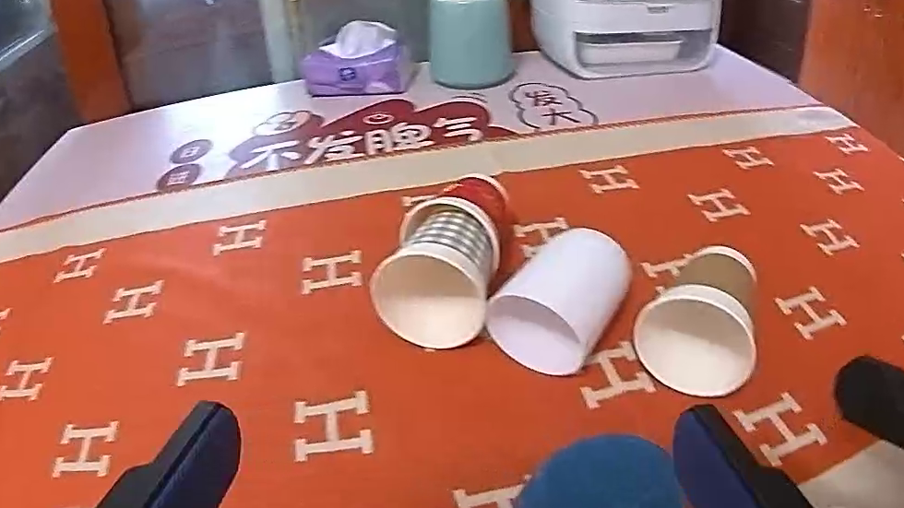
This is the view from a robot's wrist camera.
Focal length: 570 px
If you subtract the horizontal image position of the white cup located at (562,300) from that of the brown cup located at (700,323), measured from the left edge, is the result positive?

yes

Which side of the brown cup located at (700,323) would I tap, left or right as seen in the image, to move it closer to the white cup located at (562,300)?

right

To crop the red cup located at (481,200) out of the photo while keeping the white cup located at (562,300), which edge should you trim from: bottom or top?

top

